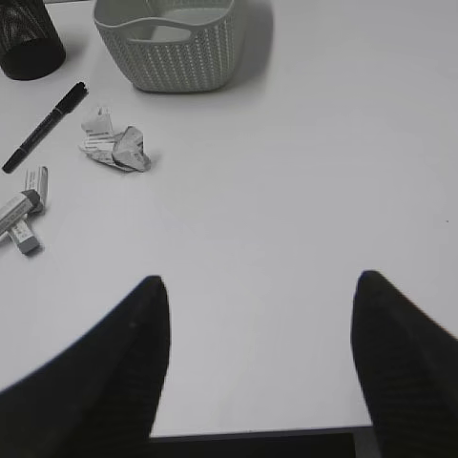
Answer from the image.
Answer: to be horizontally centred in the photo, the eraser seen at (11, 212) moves right.
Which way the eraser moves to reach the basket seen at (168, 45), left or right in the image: right.
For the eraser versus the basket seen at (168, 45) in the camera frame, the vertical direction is down.
